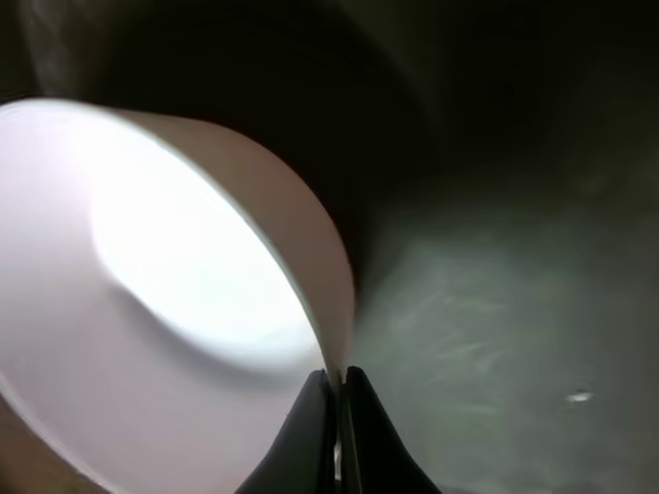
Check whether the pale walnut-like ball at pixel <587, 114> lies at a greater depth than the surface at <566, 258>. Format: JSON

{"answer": null}

